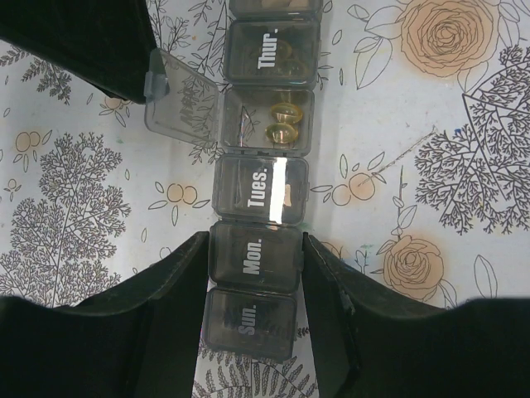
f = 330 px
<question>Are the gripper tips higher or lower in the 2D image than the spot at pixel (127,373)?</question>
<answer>higher</answer>
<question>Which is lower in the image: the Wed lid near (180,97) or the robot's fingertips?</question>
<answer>the robot's fingertips</answer>
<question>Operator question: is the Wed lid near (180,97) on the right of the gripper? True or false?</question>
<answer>false</answer>
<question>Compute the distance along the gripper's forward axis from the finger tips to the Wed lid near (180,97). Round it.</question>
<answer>3 cm</answer>
